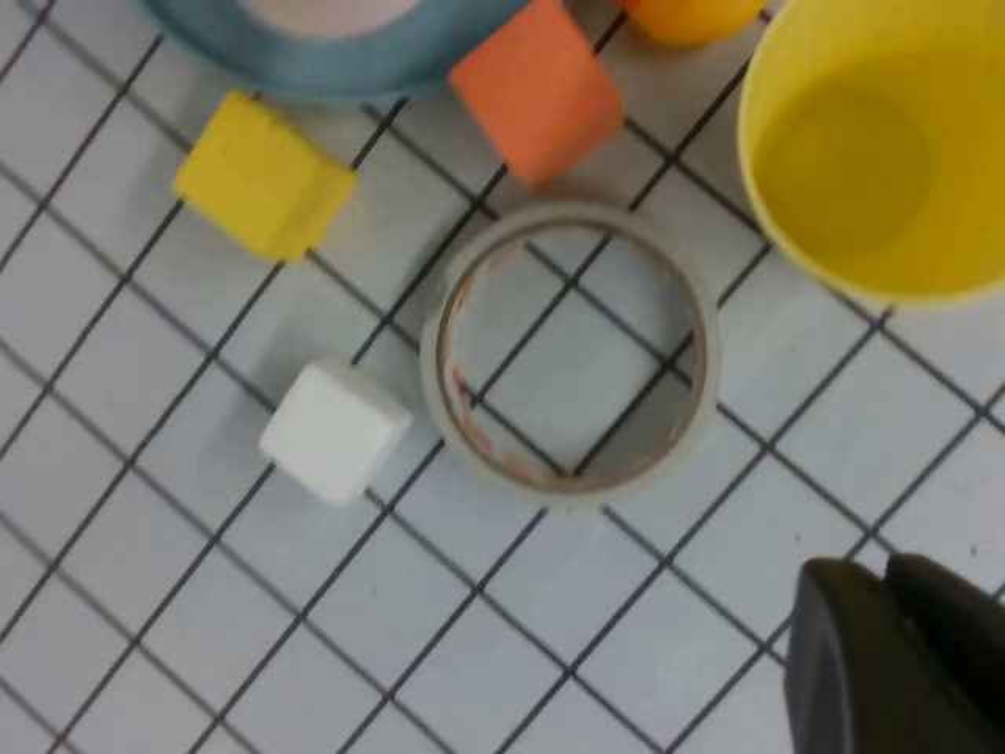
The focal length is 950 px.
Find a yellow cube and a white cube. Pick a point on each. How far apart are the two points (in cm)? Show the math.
Yellow cube: at (266, 175), depth ~ 29.1 cm
White cube: at (332, 431), depth ~ 29.9 cm
Gap in the image plane ~ 8.0 cm
Depth gap = 29.9 - 29.1 = 0.8 cm
Total distance = sqrt(gap in the image plane**2 + depth gap**2) = sqrt(8.0**2 + 0.8**2) = 8.0 cm
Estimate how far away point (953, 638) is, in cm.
9.6
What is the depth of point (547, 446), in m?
0.313
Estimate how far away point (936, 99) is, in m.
0.289
